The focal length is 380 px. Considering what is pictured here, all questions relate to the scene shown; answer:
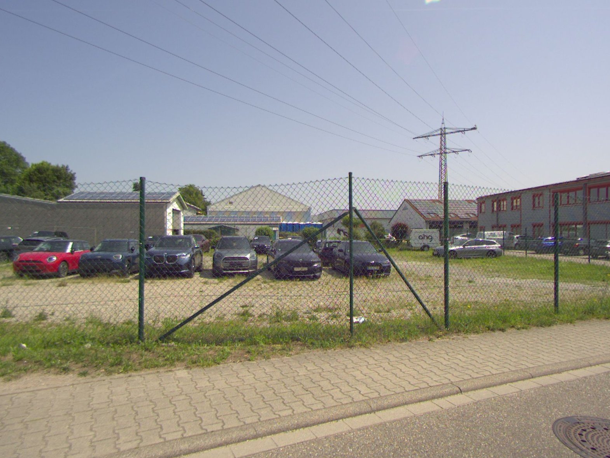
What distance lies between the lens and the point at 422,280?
14.4m

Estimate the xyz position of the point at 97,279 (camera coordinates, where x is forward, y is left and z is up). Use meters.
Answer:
(13.22, 7.26, -1.71)

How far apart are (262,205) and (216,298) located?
6596cm

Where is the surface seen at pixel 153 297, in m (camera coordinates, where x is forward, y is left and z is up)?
(10.02, 4.01, -1.73)

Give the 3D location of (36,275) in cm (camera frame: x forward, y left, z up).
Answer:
(1448, 1033, -172)

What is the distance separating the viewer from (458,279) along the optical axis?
15.0 meters

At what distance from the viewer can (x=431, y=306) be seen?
960cm

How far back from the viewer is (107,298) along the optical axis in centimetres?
966

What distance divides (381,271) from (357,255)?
4.13ft

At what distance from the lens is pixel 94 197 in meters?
36.5

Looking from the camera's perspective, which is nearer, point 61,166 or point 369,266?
point 369,266

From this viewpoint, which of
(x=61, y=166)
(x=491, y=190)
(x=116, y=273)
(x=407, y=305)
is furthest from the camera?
(x=61, y=166)

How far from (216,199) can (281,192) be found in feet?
42.3

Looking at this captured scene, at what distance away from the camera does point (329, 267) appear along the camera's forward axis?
18472mm

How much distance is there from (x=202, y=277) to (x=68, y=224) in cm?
2822

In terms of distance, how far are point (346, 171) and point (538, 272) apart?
16.2 m

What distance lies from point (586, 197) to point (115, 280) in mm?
47313

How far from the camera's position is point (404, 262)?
21.9 m

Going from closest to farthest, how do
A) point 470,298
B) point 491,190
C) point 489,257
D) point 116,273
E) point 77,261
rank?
1. point 470,298
2. point 77,261
3. point 116,273
4. point 489,257
5. point 491,190

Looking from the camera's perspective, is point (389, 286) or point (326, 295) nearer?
point (326, 295)

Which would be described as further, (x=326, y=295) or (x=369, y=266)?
(x=369, y=266)

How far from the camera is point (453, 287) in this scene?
12.8 meters

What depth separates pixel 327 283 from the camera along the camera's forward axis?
13.4m
